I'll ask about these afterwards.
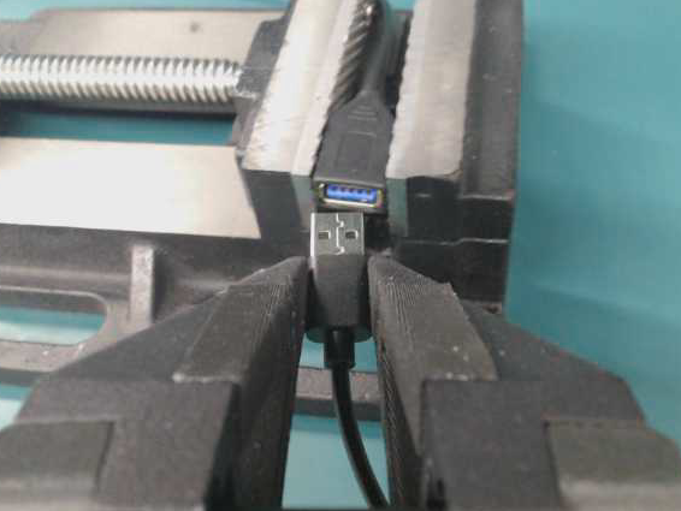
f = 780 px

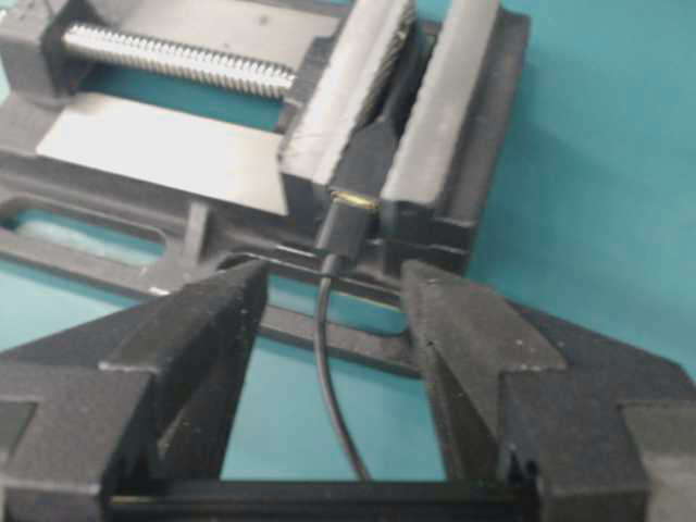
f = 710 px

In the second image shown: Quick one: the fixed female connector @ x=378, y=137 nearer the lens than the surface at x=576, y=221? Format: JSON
{"result": true}
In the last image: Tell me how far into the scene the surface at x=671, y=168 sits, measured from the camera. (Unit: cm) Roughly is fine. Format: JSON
{"result_cm": 30}
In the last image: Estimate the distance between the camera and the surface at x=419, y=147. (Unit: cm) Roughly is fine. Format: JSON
{"result_cm": 24}
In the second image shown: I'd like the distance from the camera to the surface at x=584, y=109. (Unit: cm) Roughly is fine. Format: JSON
{"result_cm": 32}
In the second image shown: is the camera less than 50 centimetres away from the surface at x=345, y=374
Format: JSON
{"result": true}
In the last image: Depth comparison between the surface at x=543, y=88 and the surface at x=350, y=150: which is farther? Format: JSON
{"result": "surface at x=543, y=88"}
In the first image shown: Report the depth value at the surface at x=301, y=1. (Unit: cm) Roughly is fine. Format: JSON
{"result_cm": 24}
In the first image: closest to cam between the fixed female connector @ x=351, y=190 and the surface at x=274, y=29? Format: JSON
{"result": "fixed female connector @ x=351, y=190"}
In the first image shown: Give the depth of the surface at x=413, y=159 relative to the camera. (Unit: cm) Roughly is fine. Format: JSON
{"result_cm": 19}
